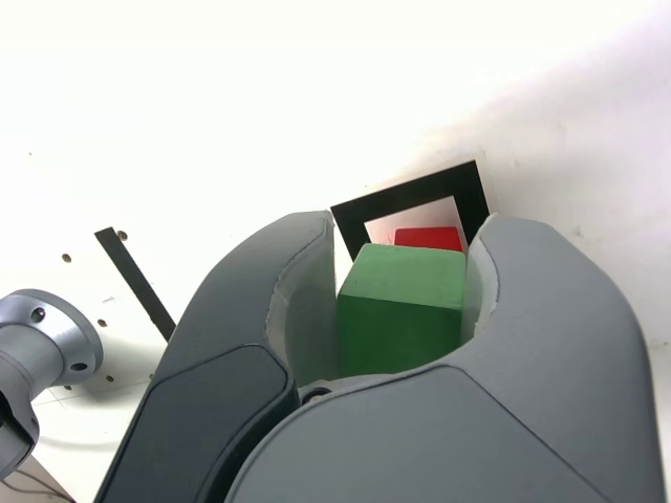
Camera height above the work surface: 26.0 cm
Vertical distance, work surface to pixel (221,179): 0.0 cm
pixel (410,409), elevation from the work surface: 21.7 cm
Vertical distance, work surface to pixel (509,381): 21.1 cm
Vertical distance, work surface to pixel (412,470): 22.5 cm
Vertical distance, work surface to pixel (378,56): 0.0 cm
